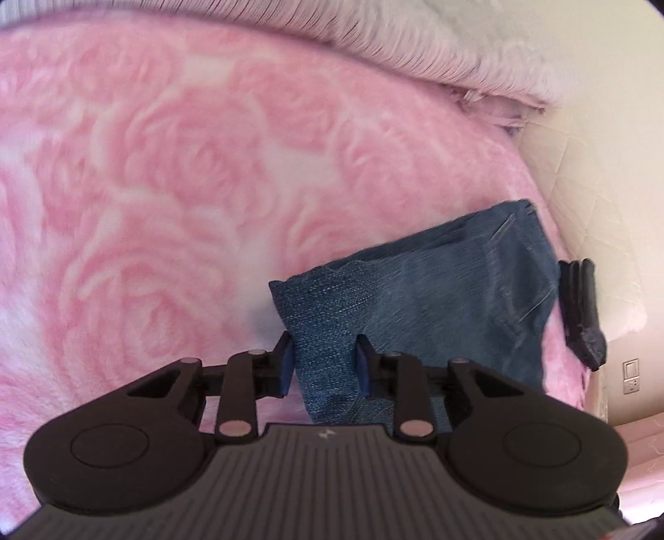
Question: Compared with the pink rose-patterned blanket at (x=166, y=208), is the spot at pixel (x=123, y=243) closer to the camera? Format: JSON
Answer: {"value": true}

Question: Compared with the spot at pixel (x=423, y=154), is the spot at pixel (x=92, y=255) closer to the camera? Format: JSON
Answer: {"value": true}

Question: Compared with the spot at pixel (x=363, y=200), is the spot at pixel (x=259, y=127) closer to the camera? Format: JSON
Answer: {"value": true}

Question: Compared with the spot at pixel (x=484, y=416), is the spot at pixel (x=270, y=338) closer to the camera? Format: JSON
Answer: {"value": false}

